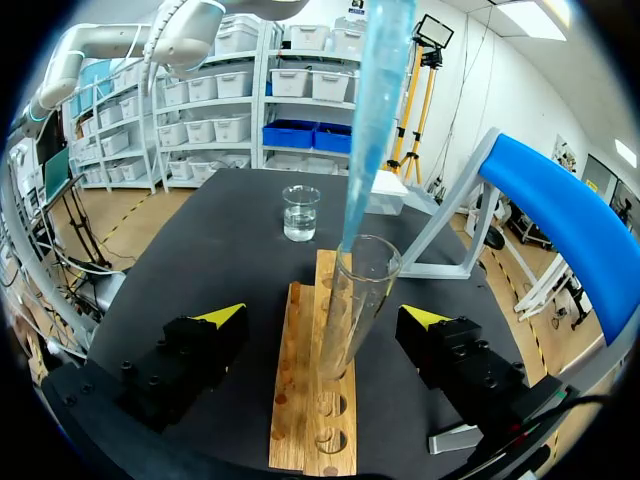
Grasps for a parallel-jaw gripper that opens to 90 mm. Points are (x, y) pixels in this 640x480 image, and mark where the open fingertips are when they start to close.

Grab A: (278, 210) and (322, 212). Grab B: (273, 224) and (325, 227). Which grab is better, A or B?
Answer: A

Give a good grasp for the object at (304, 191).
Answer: [[276, 207], [324, 210]]

